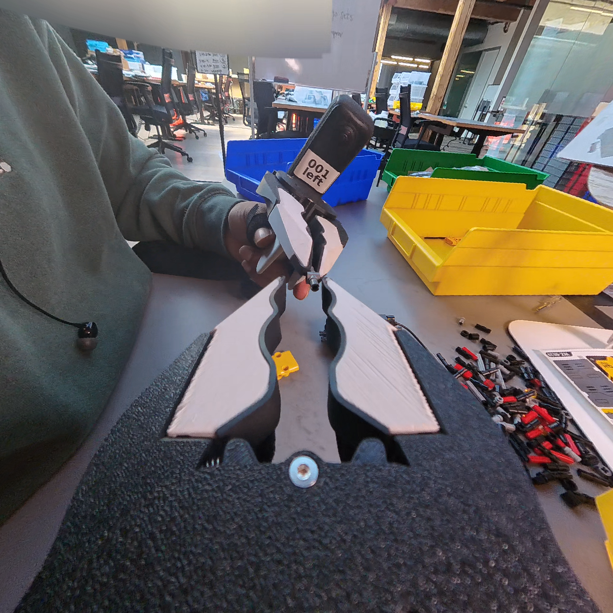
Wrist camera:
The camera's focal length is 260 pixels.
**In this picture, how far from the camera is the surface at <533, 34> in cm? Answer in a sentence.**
The distance between the lens and the surface at <533, 34> is 415.2cm.

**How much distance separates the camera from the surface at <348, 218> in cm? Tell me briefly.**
The camera is separated from the surface at <348, 218> by 54.4cm.

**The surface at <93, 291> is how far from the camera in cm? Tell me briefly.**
The surface at <93, 291> sits 22.7cm from the camera.

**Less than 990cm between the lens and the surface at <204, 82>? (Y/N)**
Y

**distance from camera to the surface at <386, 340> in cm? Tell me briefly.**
The surface at <386, 340> sits 9.1cm from the camera.

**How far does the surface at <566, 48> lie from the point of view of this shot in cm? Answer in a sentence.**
The distance from the camera to the surface at <566, 48> is 375.5cm.

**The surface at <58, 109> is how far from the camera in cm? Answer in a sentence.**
The picture puts the surface at <58, 109> at a depth of 20.2cm.

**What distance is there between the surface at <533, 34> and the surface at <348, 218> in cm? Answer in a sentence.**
Measured point to point, the surface at <533, 34> and the surface at <348, 218> are 659.0cm apart.

